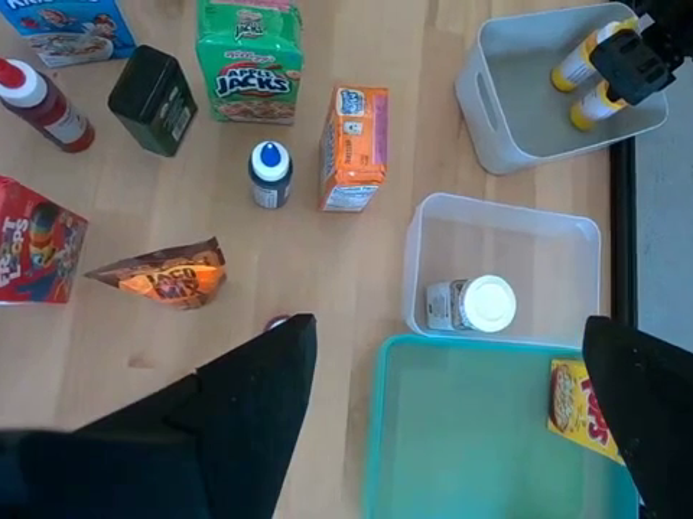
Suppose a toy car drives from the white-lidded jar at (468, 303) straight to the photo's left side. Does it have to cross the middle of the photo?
Yes.

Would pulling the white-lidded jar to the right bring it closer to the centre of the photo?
No.

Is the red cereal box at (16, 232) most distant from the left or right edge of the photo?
Right.

